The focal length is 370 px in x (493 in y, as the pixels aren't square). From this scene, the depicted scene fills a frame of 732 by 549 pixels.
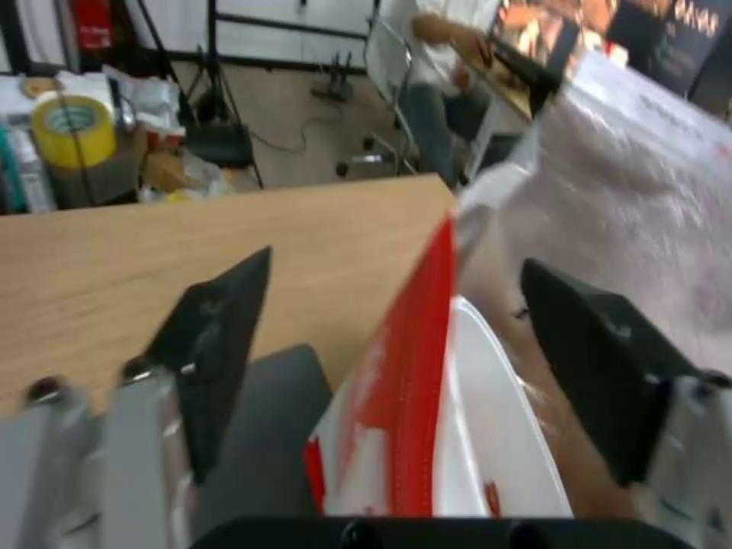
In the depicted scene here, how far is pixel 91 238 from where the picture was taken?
18.77 inches

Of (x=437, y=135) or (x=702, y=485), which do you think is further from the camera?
(x=437, y=135)

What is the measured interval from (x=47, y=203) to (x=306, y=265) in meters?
0.52

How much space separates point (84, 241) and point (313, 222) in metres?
0.32

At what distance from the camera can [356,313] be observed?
0.54 meters

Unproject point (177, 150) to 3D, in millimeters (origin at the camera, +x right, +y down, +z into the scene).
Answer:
(-780, -392, 1538)

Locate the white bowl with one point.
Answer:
(489,426)

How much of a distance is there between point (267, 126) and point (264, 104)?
0.20 m

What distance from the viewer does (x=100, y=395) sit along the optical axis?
36.2 cm

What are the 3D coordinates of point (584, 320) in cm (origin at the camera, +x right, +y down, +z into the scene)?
(6.2, 0.9, 10.3)

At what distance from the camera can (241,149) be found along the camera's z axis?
181.8 centimetres

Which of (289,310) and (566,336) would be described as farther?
(289,310)

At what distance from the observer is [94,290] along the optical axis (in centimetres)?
43.6

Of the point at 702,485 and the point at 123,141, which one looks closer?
the point at 702,485

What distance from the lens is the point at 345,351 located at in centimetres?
49.3

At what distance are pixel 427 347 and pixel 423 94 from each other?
5.478 feet

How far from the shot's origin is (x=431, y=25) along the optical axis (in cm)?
156.8

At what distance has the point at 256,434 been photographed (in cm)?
39.7
